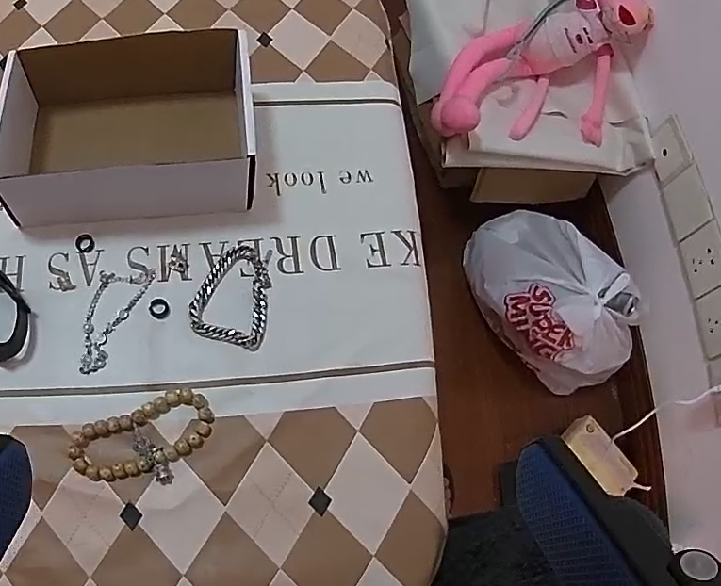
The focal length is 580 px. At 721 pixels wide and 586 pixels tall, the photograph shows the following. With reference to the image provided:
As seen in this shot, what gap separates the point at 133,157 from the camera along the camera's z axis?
0.413 metres

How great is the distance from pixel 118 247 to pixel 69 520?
0.639 ft

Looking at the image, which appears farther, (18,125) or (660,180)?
(660,180)

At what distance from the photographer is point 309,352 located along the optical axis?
39.1 centimetres

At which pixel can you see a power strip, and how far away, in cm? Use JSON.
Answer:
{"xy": [706, 266], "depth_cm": 72.6}

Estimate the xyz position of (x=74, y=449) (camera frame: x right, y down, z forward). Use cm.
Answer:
(-17.9, 10.2, 32.9)

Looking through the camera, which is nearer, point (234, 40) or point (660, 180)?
point (234, 40)

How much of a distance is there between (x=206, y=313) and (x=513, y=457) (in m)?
0.635

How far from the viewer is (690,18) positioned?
2.212ft

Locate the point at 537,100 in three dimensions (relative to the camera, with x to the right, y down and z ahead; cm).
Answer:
(28.7, -29.8, 85.5)

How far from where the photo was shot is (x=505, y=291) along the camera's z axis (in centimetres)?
81.4

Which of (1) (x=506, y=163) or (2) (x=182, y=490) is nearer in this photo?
(2) (x=182, y=490)

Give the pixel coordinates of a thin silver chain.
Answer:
(112, 317)

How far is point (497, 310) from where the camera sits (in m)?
0.819

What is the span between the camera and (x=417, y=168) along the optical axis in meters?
1.016

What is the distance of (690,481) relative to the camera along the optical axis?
745 millimetres

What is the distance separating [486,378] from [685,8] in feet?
2.125

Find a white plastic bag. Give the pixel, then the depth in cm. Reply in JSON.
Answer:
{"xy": [556, 307], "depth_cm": 74.8}

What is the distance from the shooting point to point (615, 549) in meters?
0.078

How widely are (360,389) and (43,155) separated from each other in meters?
0.302

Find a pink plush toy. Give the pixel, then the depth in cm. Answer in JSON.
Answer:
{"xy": [541, 47], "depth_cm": 84.2}

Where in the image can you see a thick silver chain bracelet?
(232, 305)

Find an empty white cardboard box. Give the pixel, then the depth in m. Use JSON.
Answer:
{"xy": [126, 133], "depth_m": 0.420}
